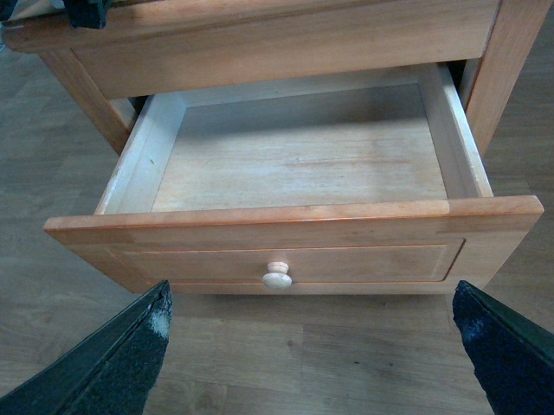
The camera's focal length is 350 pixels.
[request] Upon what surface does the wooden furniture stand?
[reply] On a greyish wood-look floor.
[request] what is distance of the spot at pixel <16, 376> to the camera
Measure in centimetres.
[reply] The spot at pixel <16, 376> sits about 64.1 centimeters away.
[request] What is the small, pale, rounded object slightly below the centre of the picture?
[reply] It is a knob.
[request] does the spot at pixel <447, 70> sit further than 20 centimeters away from the lens
Answer yes or no.
[reply] yes
[request] So how far away from us is the uppermost wide honey-coloured wooden drawer seen at <293, 226> in this picture in centimetres?
[reply] Around 24.1 centimeters.
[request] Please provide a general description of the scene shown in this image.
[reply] The image looks down on a piece of light wooden furniture standing on a greyish wood-look floor, with a wide, empty compartment pulled open. Two dark gripper fingers reach in from the lower left and lower right corners. Part of another dark item is visible at the top left.
